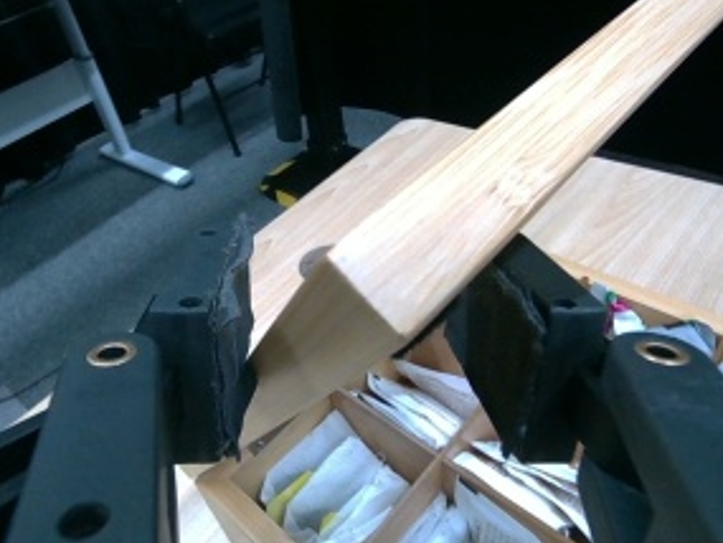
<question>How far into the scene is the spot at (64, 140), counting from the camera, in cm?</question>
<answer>205.9 cm</answer>
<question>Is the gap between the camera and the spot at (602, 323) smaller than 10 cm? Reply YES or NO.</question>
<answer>YES</answer>
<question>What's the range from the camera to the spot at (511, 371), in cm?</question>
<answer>8.9 cm</answer>
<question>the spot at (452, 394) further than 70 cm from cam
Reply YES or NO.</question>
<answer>NO</answer>
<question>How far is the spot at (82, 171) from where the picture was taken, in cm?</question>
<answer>199.7 cm</answer>
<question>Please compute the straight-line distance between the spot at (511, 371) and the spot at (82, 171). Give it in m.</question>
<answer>2.227 m</answer>
